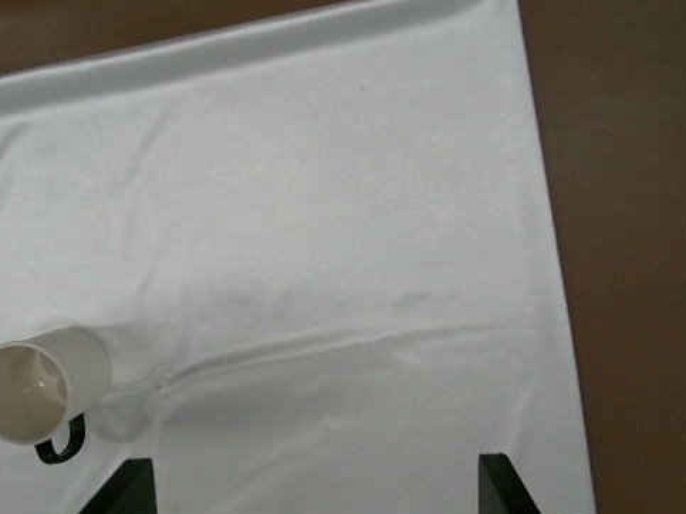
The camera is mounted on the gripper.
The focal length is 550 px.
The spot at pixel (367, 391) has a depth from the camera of 56.1 cm.
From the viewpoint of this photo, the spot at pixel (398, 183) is 54.4 cm away.
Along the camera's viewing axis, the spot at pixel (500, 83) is 52.8 cm out.
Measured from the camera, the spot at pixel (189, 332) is 57.0 cm away.
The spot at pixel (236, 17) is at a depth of 54.5 cm.
